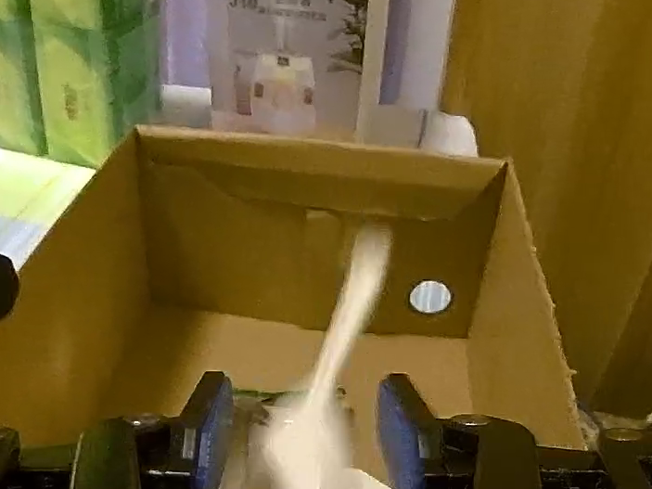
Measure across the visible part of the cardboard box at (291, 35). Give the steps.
True size ~ 14.5 cm
Opposite edges: (208, 28), (384, 43)
Size in pixels = sqrt((384 - 208)**2 + (43 - 28)**2) = 177 px
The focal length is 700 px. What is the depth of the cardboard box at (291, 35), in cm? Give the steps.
Distance = focal length * true size / size in pixels = 700 * 14.5 / 177 = 57.3 cm
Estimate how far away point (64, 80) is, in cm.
54.4
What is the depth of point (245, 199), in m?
0.388
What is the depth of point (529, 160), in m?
0.725
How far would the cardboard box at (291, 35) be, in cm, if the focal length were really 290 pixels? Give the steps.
Distance = focal length * true size / size in pixels = 290 * 14.5 / 177 = 23.8 cm
